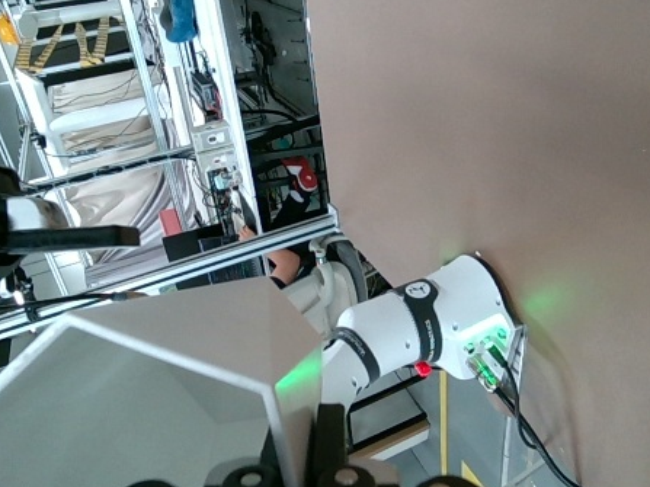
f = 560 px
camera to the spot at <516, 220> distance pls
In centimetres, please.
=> Its depth is about 77.4 centimetres.
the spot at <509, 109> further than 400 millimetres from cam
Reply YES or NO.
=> YES
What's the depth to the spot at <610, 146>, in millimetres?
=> 578 millimetres.
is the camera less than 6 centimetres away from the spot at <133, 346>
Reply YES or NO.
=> NO
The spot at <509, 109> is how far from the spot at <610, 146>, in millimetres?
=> 168 millimetres
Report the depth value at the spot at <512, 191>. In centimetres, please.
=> 76.2 centimetres, roughly.
